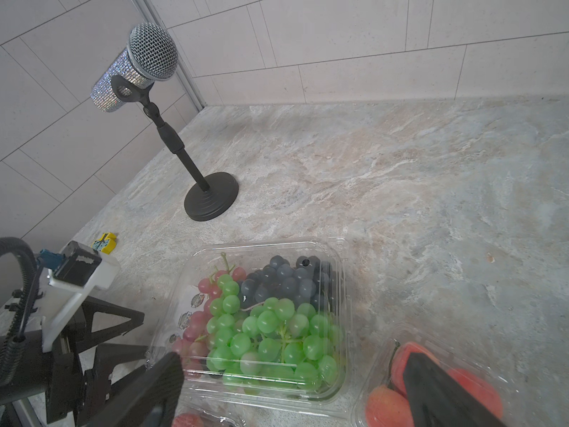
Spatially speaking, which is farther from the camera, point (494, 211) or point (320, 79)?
point (320, 79)

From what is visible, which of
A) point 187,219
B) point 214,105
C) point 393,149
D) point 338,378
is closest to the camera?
point 338,378

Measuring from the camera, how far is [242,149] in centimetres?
57.7

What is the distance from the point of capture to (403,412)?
0.601ft

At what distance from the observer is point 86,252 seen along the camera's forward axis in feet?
0.80

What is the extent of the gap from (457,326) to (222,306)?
24.9cm

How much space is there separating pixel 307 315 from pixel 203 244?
0.878 ft

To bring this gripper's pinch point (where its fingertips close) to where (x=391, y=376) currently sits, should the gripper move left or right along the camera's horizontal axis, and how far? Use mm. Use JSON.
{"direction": "right", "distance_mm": 92}

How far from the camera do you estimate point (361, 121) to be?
49.3 centimetres

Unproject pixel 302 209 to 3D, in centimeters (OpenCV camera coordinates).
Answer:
(3.0, -0.4, 40.0)

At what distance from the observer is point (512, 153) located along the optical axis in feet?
1.11

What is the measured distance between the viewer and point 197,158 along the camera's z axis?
617 mm

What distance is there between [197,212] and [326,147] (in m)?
0.28

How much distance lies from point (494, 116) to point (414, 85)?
0.15 metres

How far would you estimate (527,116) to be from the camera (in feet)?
1.21

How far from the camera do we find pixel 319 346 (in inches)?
7.71

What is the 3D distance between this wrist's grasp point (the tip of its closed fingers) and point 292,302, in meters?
0.14

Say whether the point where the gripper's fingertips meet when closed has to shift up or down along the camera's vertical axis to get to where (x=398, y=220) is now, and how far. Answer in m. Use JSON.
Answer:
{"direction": "up", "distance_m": 0.045}

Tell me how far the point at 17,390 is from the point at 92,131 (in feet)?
1.95

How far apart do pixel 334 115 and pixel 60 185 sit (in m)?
0.67

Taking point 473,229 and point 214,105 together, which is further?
point 214,105

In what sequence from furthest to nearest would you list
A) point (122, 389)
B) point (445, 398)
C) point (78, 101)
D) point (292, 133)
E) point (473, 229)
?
point (78, 101) → point (292, 133) → point (473, 229) → point (122, 389) → point (445, 398)

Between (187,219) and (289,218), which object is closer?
(289,218)

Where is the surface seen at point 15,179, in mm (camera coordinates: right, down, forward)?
(-581, -68, 542)

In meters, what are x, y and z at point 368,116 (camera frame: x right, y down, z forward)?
(0.174, -0.185, 0.496)

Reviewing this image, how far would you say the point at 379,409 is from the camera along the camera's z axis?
188mm

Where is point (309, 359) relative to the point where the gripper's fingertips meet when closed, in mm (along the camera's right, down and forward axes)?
(18, 61, 105)
